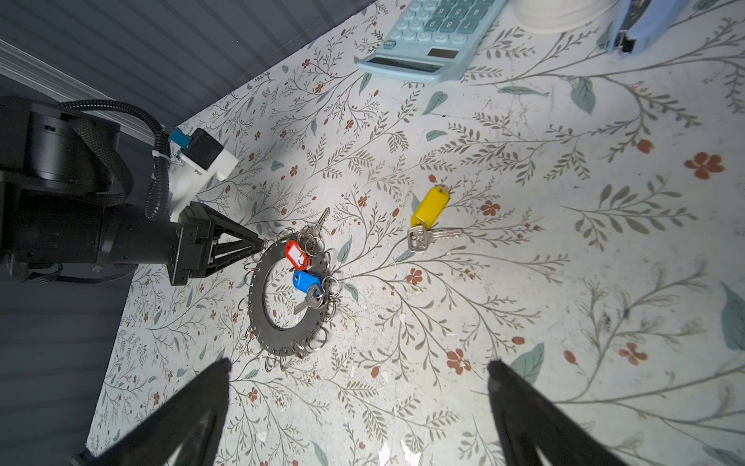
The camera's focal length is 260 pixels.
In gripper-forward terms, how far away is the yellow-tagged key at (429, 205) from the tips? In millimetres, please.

The fingertips would draw level with the yellow-tagged key at (429, 205) after a forward move of 182 mm.

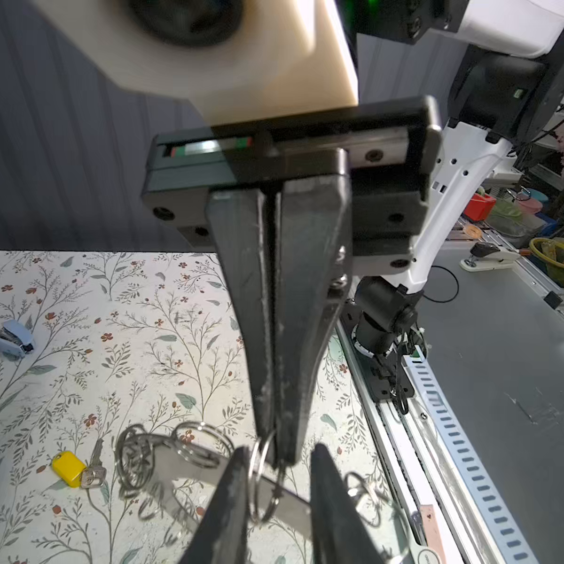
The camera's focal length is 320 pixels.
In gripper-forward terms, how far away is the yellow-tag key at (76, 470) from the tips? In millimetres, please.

The fingertips would draw level with the yellow-tag key at (76, 470) after a forward move of 175 mm.

